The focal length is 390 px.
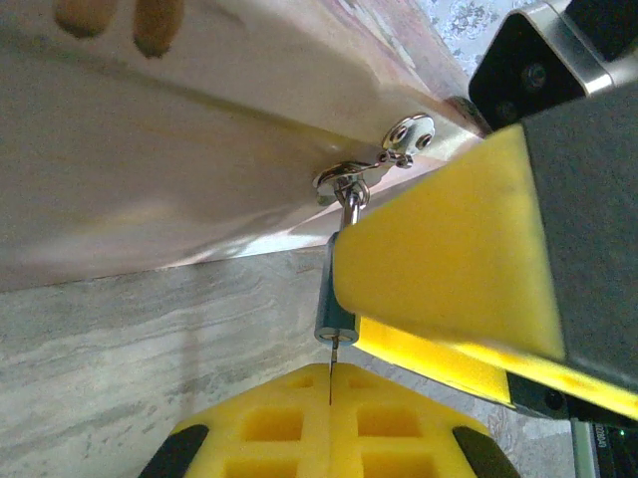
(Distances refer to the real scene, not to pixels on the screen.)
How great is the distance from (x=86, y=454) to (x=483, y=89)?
0.536 feet

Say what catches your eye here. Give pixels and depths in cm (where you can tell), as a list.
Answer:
- metal hasp (351,179): 10.2 cm
- key (331,363)

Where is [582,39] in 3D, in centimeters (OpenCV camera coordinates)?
(7.8, -6.1, 11.7)

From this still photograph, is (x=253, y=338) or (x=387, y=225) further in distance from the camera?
(x=253, y=338)

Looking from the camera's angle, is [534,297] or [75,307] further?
[75,307]

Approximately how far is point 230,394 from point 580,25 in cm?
15.2

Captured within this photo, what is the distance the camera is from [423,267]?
0.067 meters

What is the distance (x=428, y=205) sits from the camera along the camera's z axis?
0.225 ft

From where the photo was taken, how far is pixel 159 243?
0.098 m

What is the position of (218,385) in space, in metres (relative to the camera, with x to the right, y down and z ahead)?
(-0.030, 0.042, 0.112)

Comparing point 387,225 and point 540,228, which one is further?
point 387,225

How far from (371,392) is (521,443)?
0.680ft

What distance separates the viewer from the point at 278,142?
0.075m

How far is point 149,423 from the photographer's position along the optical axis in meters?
0.094

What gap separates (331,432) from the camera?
0.062 meters

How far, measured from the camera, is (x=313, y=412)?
0.068 metres

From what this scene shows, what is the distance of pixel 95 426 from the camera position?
0.086 metres

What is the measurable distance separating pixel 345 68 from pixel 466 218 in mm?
31
